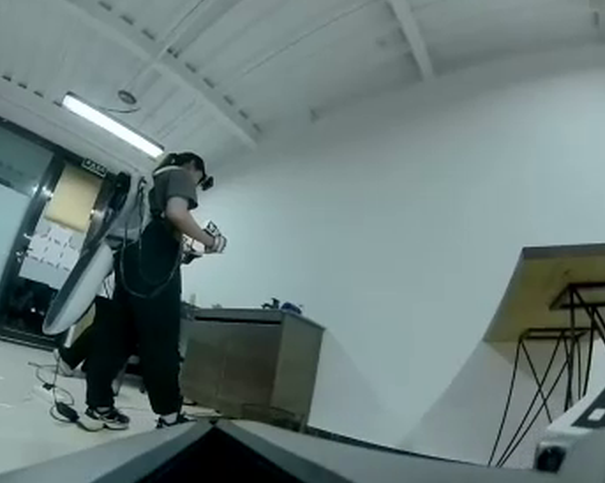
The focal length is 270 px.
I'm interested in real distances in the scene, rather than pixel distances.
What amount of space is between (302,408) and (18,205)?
3.628 m

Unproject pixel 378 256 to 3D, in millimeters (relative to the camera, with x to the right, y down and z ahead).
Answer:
(480, 87, 1776)

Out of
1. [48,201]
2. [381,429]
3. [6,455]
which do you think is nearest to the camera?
[6,455]

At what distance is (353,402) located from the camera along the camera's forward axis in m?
1.407

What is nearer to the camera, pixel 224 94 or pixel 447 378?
pixel 447 378

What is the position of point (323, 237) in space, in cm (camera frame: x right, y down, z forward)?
(15.4, -3.3, 204.5)

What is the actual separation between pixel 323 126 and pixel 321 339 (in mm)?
1936

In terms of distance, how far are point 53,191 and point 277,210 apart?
110.38 inches

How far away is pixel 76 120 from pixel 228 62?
2.011m

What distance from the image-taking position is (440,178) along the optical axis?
1.801 metres

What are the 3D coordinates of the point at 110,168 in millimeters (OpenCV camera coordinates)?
(-2581, -1174, 3111)

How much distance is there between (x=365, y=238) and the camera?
1.875 meters

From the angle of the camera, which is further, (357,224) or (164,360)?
(357,224)

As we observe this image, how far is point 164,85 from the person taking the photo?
242.9 centimetres

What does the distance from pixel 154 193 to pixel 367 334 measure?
1392 mm

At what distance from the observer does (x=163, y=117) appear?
2.777 metres

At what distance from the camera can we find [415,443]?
116.9 cm

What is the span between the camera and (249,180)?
2.805 m

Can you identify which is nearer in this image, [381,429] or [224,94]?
[381,429]

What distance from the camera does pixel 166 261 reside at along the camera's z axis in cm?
98.1

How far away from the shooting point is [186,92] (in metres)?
2.377

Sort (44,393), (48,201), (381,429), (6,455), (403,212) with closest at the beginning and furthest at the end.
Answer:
1. (6,455)
2. (44,393)
3. (381,429)
4. (403,212)
5. (48,201)

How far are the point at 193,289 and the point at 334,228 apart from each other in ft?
4.936
